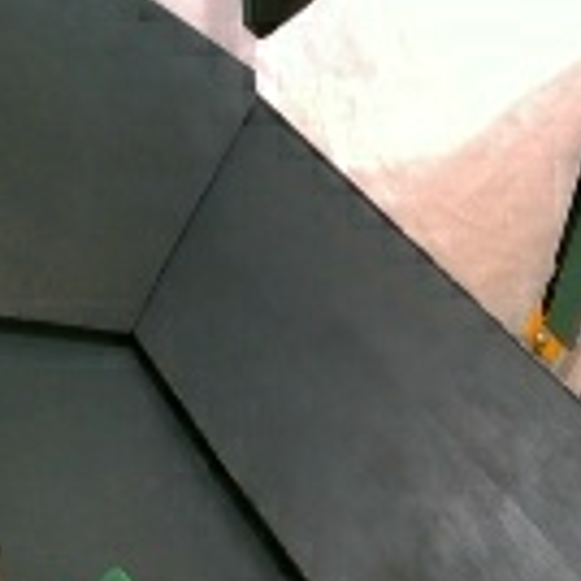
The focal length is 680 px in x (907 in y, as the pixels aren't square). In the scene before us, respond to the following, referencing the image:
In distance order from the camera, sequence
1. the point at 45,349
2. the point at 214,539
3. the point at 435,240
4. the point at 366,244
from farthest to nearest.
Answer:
1. the point at 435,240
2. the point at 366,244
3. the point at 45,349
4. the point at 214,539

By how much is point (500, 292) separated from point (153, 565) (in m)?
0.346

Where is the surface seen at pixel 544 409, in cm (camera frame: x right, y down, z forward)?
(17.0, 6.0, 44.0)

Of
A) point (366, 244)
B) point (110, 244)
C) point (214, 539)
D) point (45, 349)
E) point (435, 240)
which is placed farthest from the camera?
point (435, 240)

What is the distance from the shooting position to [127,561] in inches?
13.55

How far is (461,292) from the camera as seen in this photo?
498 millimetres

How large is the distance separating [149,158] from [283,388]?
0.173 m

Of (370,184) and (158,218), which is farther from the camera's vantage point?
(370,184)

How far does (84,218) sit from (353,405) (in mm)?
205

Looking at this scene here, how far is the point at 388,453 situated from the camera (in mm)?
432

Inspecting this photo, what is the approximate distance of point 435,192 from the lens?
1.965ft

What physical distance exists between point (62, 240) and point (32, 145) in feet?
0.160

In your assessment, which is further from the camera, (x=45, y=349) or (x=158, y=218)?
(x=158, y=218)

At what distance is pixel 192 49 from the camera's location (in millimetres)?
577

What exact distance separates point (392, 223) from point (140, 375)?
211mm

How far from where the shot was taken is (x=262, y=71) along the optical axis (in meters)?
0.733

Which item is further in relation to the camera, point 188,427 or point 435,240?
point 435,240

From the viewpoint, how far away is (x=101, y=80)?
498 mm

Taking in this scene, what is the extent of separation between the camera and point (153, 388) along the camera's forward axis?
482 mm

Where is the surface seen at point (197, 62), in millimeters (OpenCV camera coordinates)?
(-77, -145, 582)

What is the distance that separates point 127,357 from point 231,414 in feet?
0.286

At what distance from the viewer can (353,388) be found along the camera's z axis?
460 mm

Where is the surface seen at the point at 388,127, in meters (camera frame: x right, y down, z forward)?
(0.093, -0.116, 0.637)
